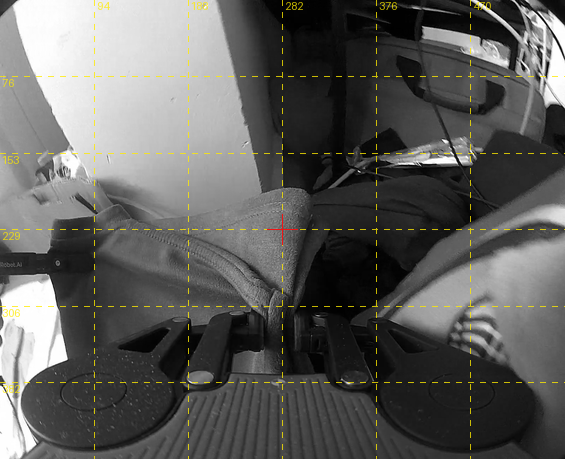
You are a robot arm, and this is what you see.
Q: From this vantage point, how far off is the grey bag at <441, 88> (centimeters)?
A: 27.4 cm.
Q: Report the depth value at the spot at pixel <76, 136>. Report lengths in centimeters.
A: 20.5 cm.
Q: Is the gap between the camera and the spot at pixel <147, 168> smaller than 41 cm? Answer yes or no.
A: Yes.
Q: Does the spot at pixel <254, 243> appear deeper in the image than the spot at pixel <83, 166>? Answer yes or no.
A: No.
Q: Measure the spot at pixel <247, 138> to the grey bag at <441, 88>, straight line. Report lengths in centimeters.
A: 29.2 cm.
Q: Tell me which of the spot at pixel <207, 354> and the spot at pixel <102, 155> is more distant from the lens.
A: The spot at pixel <102, 155>.
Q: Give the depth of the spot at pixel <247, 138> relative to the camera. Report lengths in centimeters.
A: 22.1 cm.
